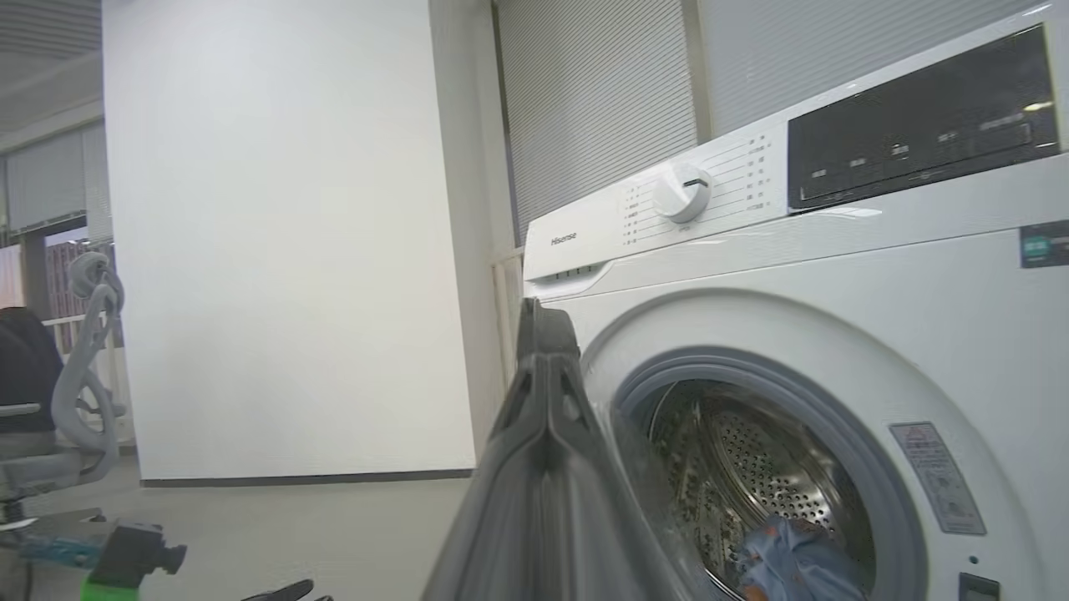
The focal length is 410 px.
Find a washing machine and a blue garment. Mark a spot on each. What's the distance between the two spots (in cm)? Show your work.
Washing machine: at (807, 282), depth ≈ 29.2 cm
Blue garment: at (796, 566), depth ≈ 39.6 cm
Difference in the image plane ≈ 28.6 cm
Depth difference = 39.6 - 29.2 = 10.4 cm
Straight-line distance = √(difference in the image plane² + depth difference²) = √(28.6² + 10.4²) = 30.4 cm
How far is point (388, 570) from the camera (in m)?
1.11
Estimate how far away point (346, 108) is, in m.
1.53
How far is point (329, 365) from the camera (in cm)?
166.5
